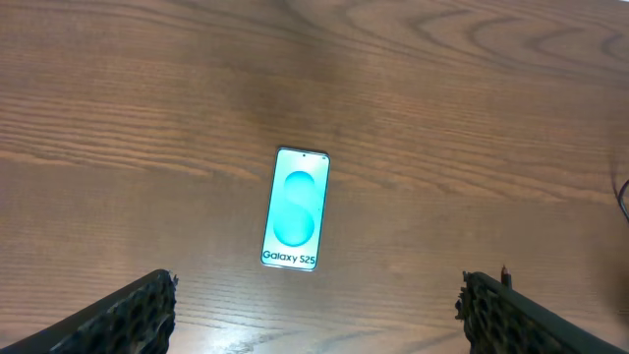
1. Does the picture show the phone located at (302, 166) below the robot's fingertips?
No.
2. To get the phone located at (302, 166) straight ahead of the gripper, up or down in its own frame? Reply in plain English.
The gripper should go down.
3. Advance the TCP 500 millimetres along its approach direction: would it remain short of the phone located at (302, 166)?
No
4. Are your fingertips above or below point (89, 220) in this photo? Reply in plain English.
In the photo, the fingertips are below point (89, 220).
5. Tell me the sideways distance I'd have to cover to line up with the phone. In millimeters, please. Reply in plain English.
Maybe 19 millimetres left.
